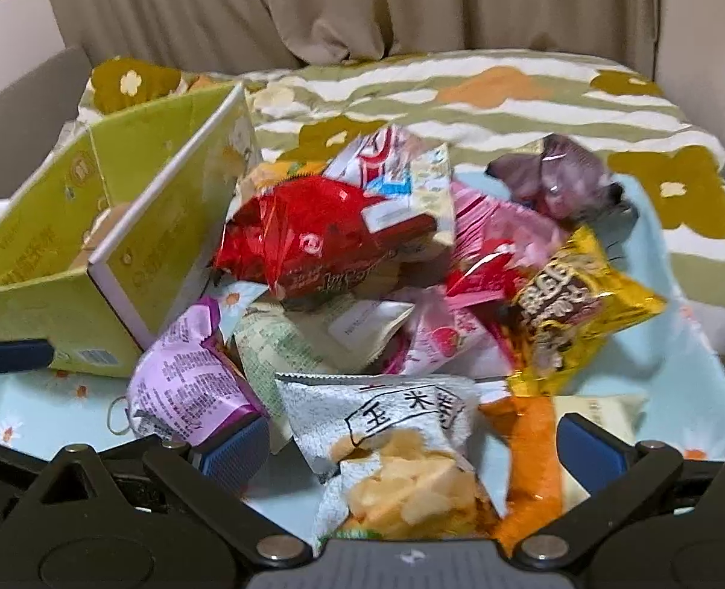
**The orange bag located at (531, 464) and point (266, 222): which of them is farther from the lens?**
point (266, 222)

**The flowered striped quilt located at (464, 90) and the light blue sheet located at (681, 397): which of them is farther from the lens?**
flowered striped quilt

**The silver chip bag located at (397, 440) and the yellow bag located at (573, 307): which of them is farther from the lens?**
yellow bag

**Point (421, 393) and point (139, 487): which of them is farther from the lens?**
point (421, 393)

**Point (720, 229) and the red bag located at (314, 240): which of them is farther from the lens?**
point (720, 229)

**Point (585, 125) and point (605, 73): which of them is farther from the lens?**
point (605, 73)

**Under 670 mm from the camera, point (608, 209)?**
Yes.

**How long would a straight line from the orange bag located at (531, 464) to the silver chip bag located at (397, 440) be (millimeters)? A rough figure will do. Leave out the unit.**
63

